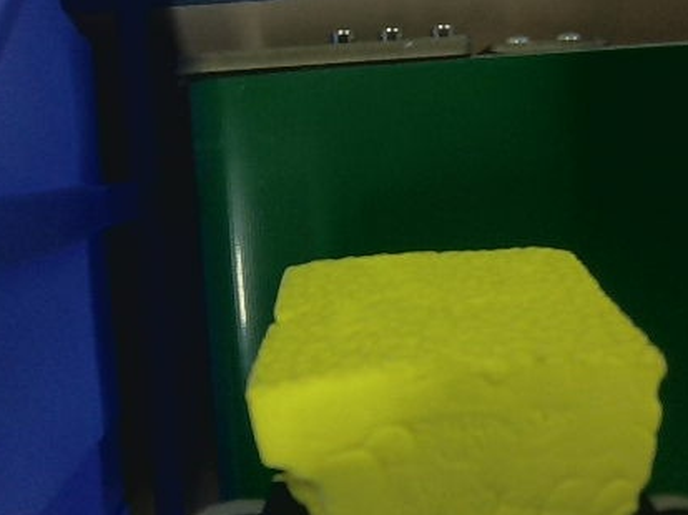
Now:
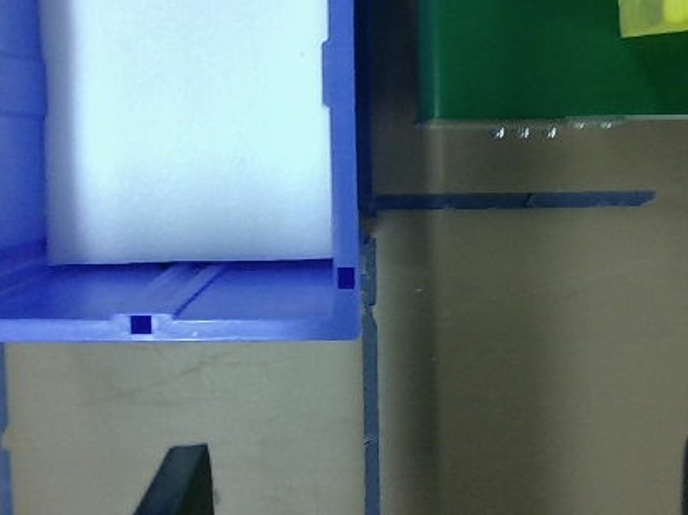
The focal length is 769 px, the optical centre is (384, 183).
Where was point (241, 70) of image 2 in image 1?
out of view
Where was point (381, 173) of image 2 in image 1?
out of view
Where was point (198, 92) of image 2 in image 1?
out of view
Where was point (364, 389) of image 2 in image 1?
out of view
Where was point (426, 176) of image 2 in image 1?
out of view
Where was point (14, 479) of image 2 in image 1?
out of view
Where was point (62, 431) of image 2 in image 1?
out of view
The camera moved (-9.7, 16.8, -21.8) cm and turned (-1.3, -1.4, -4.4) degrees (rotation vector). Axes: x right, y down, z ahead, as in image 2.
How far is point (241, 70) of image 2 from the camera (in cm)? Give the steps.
Same point in image 1: out of view, so can't triangulate
Depth by eye ≈ 43.4 cm
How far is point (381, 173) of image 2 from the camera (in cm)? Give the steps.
Same point in image 1: out of view, so can't triangulate
Depth by eye ≈ 47.2 cm
